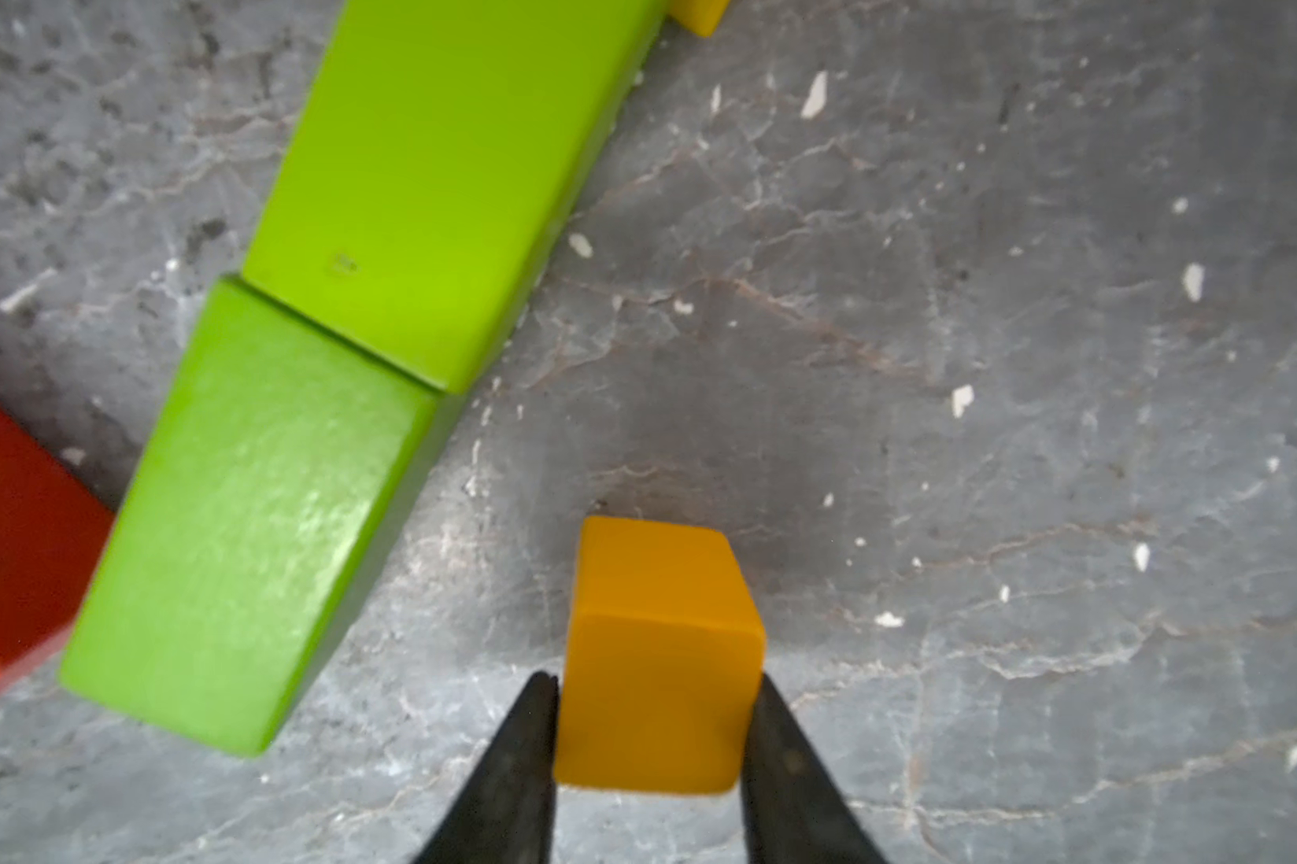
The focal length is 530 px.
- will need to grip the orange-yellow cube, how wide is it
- 2.9 cm
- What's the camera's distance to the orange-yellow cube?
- 8.2 cm
